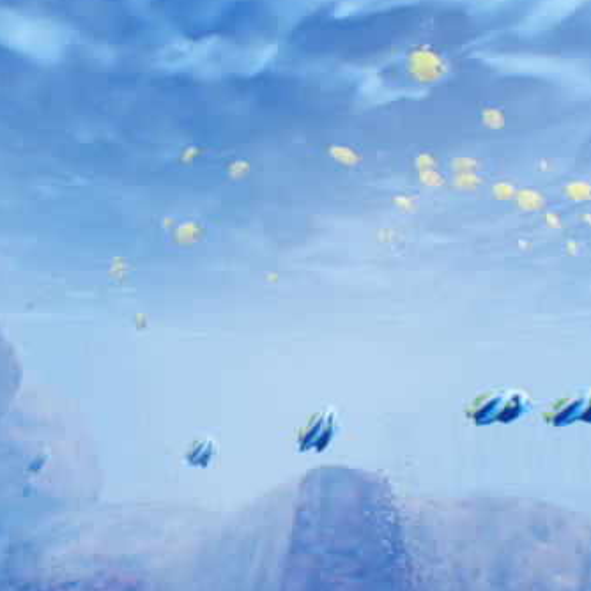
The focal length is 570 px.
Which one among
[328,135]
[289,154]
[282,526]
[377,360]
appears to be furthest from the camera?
[377,360]

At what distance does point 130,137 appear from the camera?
53.2 ft

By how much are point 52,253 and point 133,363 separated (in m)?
25.3

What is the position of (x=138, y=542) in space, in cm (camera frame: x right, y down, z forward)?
(-439, 691, 1530)

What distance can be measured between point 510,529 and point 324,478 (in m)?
3.84

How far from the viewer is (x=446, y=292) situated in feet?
111

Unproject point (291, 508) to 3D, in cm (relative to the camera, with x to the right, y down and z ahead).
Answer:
(-13, 530, 1372)

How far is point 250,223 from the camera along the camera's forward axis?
75.0 ft

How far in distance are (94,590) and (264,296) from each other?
23410 millimetres

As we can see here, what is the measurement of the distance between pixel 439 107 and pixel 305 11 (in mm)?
4788

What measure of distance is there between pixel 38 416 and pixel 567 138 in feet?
71.3

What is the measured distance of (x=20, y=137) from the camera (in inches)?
640

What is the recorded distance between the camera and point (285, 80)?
44.7 feet

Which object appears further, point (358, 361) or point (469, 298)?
point (358, 361)

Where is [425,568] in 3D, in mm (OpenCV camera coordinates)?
(2592, 5497, 11132)

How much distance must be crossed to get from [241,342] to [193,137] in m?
39.3

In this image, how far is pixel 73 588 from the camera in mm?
12811

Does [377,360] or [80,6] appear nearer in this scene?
[80,6]

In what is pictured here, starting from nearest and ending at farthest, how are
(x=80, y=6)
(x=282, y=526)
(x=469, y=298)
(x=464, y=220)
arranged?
(x=80, y=6)
(x=282, y=526)
(x=464, y=220)
(x=469, y=298)

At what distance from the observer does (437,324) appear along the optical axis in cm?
4369

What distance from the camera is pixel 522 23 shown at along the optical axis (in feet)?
38.6

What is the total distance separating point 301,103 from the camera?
1454 cm

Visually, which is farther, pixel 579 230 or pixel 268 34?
pixel 579 230
